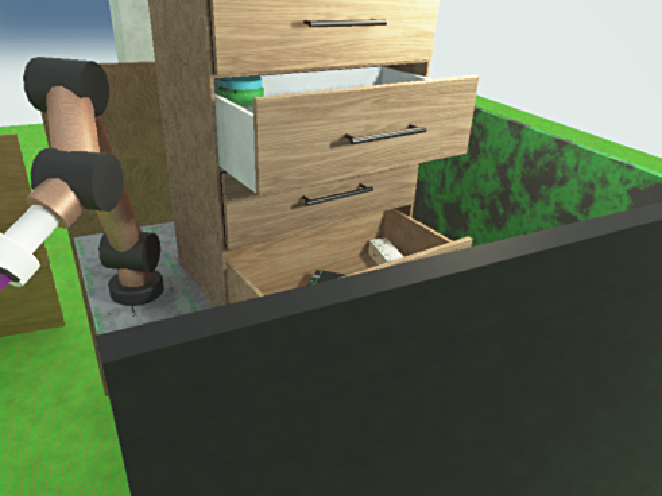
the surface at (169, 232) camera distance:
4.9ft
the surface at (332, 276) depth value:
4.1ft
the surface at (352, 185) depth (from camera):
3.9ft
